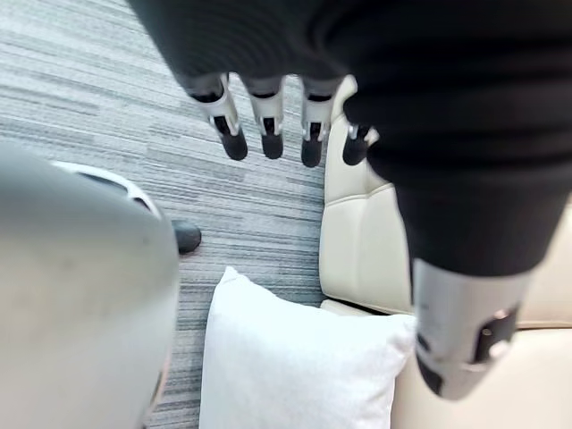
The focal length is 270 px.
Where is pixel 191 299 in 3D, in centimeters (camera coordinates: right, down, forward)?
(-20.1, 15.4, 53.5)

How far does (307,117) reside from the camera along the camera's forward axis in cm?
15.3

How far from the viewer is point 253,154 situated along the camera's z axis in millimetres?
610

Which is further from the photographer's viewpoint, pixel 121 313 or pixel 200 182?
pixel 200 182

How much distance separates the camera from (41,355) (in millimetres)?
104

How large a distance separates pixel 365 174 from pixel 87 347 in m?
0.433

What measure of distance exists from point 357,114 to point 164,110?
1.918 ft

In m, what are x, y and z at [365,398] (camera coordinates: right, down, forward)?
(0.080, 0.194, 0.298)

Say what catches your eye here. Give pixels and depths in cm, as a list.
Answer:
- white cushion [295, 366]: 32.9 cm

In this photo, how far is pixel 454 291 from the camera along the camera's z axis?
72 mm

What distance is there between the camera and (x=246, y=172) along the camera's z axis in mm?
600

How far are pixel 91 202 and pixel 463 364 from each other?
0.587 ft

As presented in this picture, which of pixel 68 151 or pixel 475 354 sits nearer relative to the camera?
pixel 475 354

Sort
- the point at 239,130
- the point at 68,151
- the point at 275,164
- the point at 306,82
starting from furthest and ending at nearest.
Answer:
the point at 275,164
the point at 68,151
the point at 239,130
the point at 306,82

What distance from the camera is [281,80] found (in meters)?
0.124

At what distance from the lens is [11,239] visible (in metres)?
0.102

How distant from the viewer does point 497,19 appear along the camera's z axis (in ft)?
0.137

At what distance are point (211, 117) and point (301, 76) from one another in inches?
3.25
